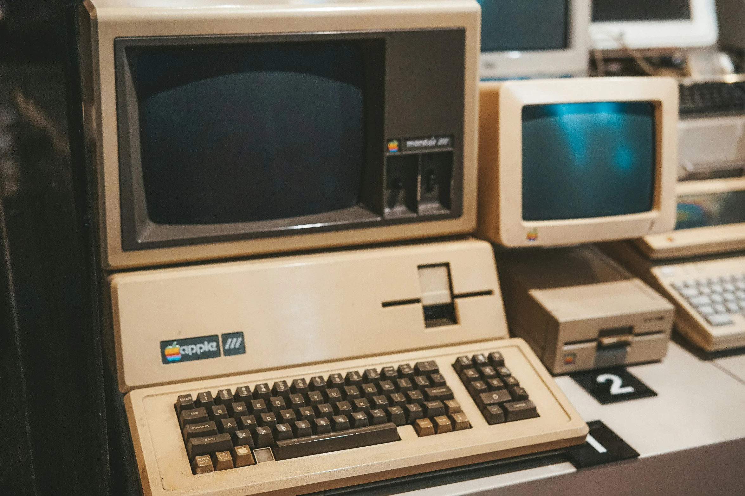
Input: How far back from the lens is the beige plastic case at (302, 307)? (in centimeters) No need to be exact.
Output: 114 cm
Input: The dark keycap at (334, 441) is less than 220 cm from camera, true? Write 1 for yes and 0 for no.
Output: 1
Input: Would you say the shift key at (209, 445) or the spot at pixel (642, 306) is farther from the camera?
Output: The spot at pixel (642, 306)
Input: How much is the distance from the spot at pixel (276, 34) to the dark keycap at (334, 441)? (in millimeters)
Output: 422 mm
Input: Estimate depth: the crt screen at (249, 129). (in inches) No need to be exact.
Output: 45 in
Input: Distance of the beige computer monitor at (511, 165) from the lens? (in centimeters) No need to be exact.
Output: 118 cm
